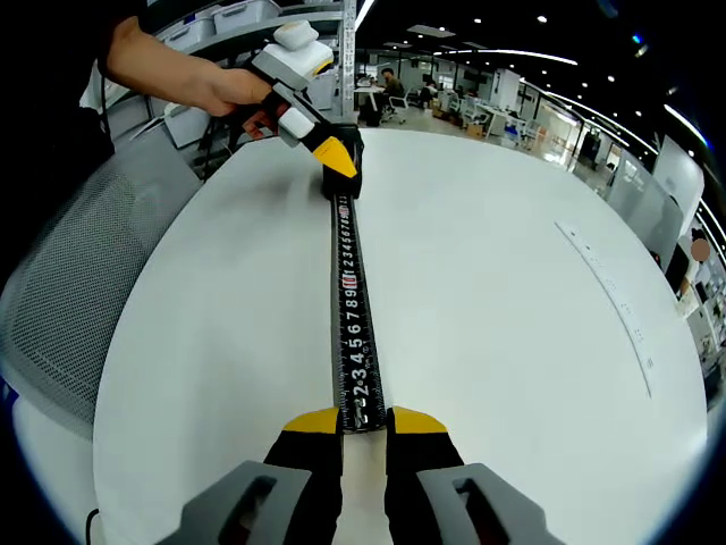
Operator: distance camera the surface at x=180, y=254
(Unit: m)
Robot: 0.206
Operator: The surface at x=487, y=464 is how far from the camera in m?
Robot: 0.100
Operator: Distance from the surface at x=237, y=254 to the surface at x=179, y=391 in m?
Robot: 0.133
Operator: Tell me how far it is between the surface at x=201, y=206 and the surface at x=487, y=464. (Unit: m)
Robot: 0.424
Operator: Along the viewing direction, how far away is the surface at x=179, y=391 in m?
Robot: 0.118
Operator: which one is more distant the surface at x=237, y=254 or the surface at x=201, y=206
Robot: surface at x=201, y=206
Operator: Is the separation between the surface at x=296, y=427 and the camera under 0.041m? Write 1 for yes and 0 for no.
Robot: 0
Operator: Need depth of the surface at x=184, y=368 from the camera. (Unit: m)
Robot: 0.129
